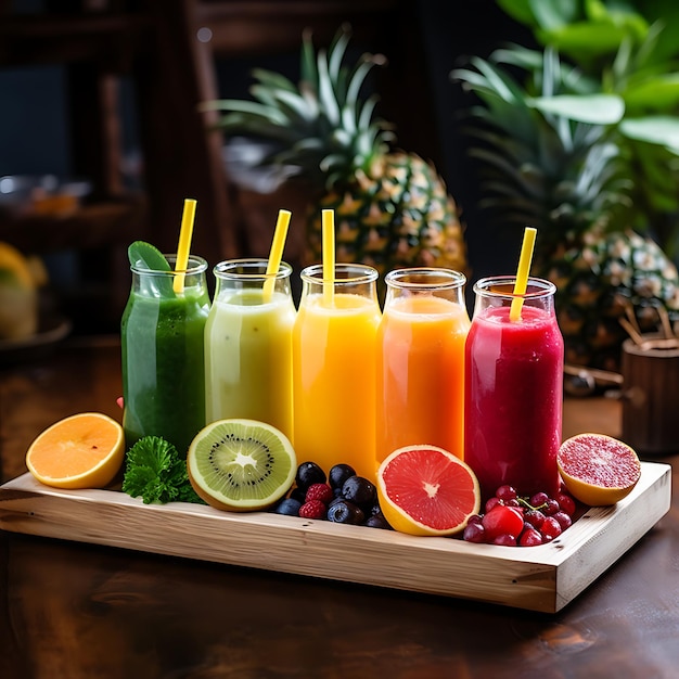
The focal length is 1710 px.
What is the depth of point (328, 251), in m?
1.10
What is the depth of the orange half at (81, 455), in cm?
112.8
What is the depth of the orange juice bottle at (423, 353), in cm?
108.3
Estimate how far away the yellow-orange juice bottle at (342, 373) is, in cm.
110.8
